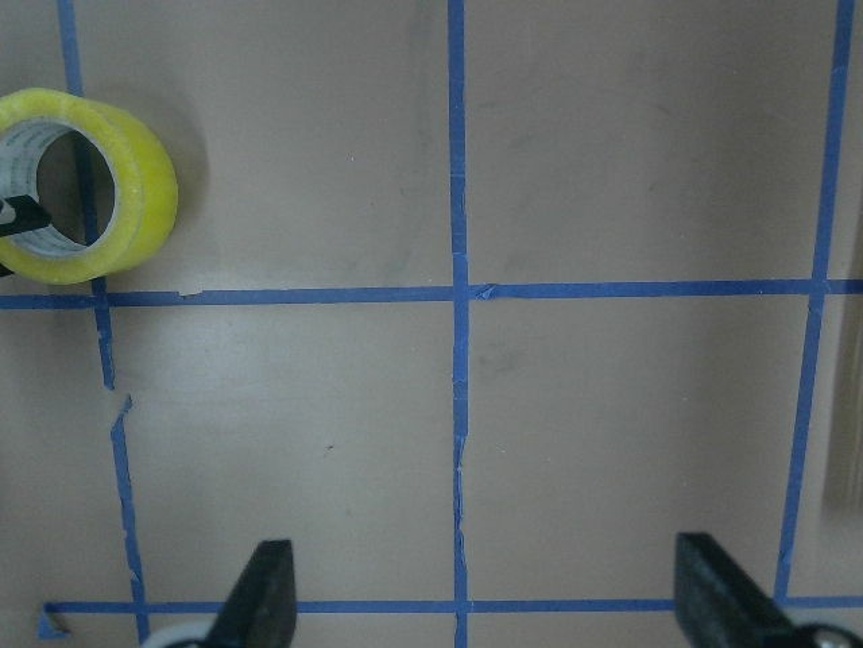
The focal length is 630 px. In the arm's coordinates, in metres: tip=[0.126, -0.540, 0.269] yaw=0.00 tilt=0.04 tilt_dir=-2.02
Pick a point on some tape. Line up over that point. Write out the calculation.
Tape: pixel (37, 115)
Spot straight below the gripper: (460, 349)
Gap right in the picture ≈ -0.235 m
Gap up in the picture ≈ 0.150 m
Picture right, in the arm's axes = (cos(yaw), sin(yaw)) = (cos(0.00), sin(0.00)) = (1.000, 0.000)
Picture up, in the arm's axes = (-sin(yaw), cos(yaw)) = (0.000, 1.000)
Move = gap right × picture right + gap up × picture up = -0.235 × (1.000, 0.000) + 0.150 × (0.000, 1.000) = (-0.235, 0.150) m
New position = tip + move = (0.126, -0.540) + (-0.235, 0.150) = (-0.109, -0.390) m
Distance to move = √((-0.235)² + 0.150²) = 0.279 m
Lined up before moving (within 0.02 m)? 0.279 ≥ 0.02, so no
